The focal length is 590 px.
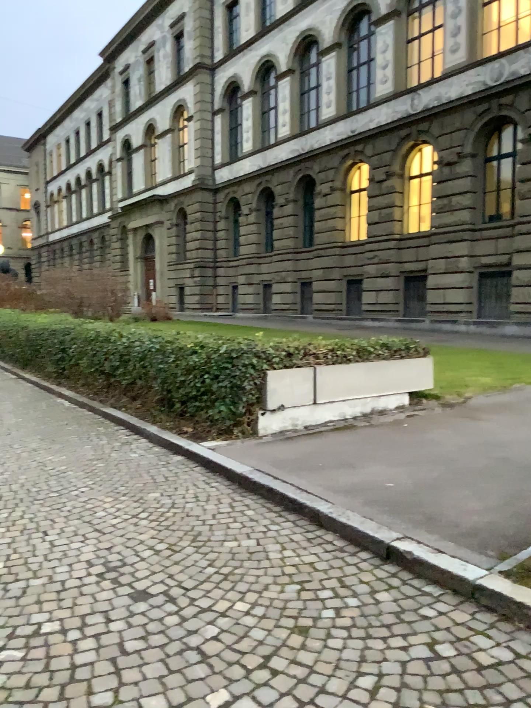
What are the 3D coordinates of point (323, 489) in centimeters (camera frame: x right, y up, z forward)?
(44, -107, 437)

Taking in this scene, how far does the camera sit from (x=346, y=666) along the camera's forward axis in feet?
8.03

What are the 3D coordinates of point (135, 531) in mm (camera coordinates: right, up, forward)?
(-859, -1231, 3898)

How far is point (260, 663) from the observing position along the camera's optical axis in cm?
247

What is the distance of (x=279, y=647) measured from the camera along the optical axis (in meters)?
2.59

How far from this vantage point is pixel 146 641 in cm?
263

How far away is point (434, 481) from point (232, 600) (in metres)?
2.11

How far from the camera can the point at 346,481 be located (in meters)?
4.58

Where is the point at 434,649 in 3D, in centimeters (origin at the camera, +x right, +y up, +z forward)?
(74, -133, 256)

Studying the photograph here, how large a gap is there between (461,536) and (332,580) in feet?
2.90

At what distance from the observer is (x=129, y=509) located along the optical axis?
4309 mm

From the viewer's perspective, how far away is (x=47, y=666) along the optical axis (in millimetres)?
2451

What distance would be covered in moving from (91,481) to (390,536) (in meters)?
2.62

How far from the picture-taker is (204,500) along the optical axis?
14.9ft

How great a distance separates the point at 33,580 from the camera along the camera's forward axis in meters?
3.21
